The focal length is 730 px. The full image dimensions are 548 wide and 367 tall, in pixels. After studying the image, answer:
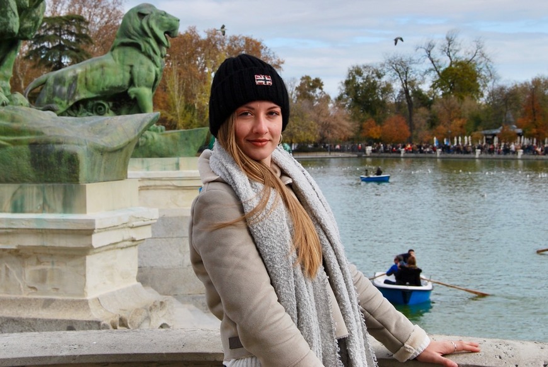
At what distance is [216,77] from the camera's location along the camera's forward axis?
230 centimetres

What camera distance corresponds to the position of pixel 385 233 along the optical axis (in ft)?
73.7

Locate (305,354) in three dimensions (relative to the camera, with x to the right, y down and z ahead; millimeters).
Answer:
(89, 481, 2041)

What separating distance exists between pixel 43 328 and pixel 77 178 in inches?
34.2

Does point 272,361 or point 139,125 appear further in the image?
point 139,125

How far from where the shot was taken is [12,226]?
13.6 ft

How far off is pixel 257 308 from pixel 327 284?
271mm

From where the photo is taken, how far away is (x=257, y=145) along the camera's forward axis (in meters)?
2.29

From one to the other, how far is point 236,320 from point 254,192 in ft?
1.25

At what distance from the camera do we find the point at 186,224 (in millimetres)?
8328

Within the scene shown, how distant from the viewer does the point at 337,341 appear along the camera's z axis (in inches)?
87.6

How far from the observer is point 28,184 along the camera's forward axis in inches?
167

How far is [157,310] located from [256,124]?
8.80ft

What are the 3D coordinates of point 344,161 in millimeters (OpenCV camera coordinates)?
(6822, -2141, 70562)

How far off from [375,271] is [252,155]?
47.1ft

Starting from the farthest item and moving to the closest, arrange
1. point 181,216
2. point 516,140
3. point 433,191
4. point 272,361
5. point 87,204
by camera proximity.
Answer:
point 516,140
point 433,191
point 181,216
point 87,204
point 272,361

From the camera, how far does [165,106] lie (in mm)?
45031

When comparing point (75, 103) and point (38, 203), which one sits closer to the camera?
point (38, 203)

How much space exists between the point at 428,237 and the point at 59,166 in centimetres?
1846

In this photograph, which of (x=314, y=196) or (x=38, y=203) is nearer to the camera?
(x=314, y=196)

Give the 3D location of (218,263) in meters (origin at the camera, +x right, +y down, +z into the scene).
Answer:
(-0.16, 0.23, 2.07)

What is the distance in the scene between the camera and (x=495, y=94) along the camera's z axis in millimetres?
79125

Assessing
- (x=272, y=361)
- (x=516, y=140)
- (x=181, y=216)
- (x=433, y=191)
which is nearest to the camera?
(x=272, y=361)
